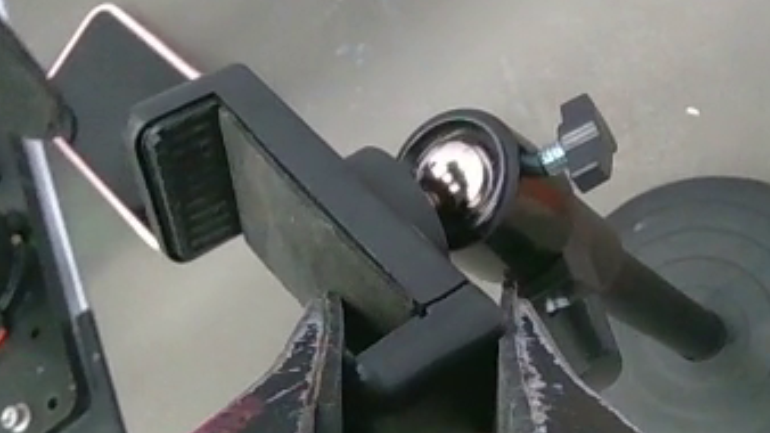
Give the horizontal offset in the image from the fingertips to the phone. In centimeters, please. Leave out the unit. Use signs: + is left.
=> +17.3
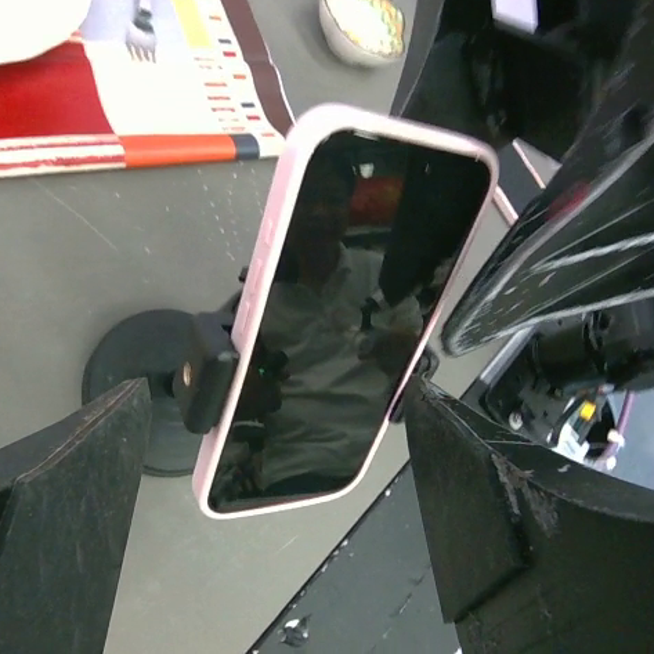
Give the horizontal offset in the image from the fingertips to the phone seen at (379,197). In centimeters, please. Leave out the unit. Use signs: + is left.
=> -2.8
